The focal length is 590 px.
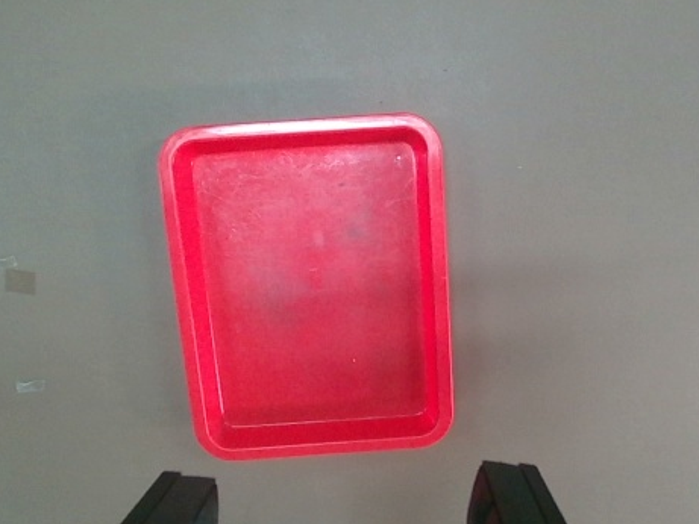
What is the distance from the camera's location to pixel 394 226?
589 millimetres

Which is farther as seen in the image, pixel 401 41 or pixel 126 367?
pixel 126 367

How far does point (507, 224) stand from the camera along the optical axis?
23.03 inches

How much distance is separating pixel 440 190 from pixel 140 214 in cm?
29.7

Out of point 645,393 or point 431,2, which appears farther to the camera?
point 645,393

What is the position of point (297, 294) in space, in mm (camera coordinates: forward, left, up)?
(602, 52, -34)

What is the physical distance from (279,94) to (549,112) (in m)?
0.262

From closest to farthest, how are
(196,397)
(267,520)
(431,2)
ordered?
(431,2) → (196,397) → (267,520)

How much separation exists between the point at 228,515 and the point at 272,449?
0.379ft

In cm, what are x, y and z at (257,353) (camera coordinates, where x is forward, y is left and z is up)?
(61.3, 9.5, -9.6)

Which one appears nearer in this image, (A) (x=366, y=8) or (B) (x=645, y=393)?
(A) (x=366, y=8)

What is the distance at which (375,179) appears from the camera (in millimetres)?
583

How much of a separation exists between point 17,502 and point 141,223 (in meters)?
0.346

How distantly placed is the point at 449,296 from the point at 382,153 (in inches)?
6.22

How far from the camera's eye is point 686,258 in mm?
583

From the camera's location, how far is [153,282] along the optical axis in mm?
608

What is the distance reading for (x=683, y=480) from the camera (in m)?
0.620

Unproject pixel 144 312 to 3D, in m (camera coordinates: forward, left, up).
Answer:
(0.613, 0.209, -0.053)

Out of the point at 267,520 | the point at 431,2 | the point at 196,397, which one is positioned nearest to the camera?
the point at 431,2

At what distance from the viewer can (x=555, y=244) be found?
58.6 centimetres

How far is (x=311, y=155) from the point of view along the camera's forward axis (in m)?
0.582

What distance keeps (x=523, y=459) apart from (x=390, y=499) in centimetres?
15.4

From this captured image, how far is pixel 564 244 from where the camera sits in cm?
58.6
